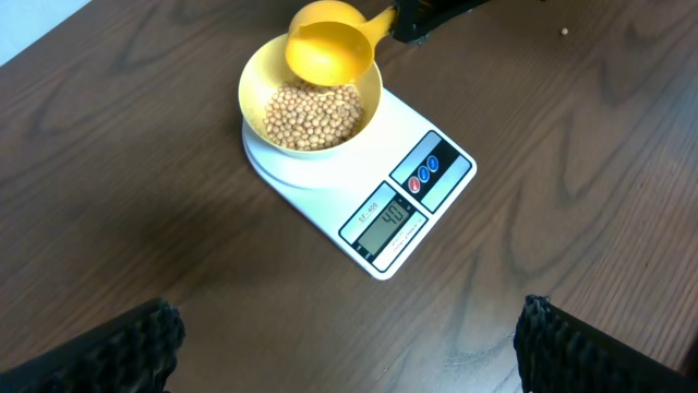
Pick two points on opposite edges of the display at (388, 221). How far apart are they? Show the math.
Real size: about 5.2 cm
Edge pixels: (365, 249), (401, 206)
Size in the image = sqrt((401 - 365)^2 + (249 - 206)^2) = 56 px
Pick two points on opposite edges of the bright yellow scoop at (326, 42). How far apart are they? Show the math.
Real size: about 6.2 cm
Edge pixels: (289, 38), (375, 48)
Size in the image = sqrt((375 - 289)^2 + (48 - 38)^2) = 87 px
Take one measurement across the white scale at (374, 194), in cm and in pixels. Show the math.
Real size: about 15.1 cm
Edge pixels: (303, 214), (400, 100)
Size in the image = sqrt((400 - 303)^2 + (214 - 100)^2) = 150 px
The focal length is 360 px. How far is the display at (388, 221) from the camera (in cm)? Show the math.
Distance from the camera = focal length * real size / size in the image = 360 * 5.2 / 56 = 33.4 cm
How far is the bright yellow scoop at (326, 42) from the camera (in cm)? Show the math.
Distance from the camera = focal length * real size / size in the image = 360 * 6.2 / 87 = 25.7 cm
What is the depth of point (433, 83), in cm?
39.6
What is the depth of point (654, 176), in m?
0.365
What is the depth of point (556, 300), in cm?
32.2
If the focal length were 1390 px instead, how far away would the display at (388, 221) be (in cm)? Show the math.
Distance from the camera = focal length * real size / size in the image = 1390 * 5.2 / 56 = 129.1 cm
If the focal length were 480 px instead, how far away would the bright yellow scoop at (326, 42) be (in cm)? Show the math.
Distance from the camera = focal length * real size / size in the image = 480 * 6.2 / 87 = 34.2 cm
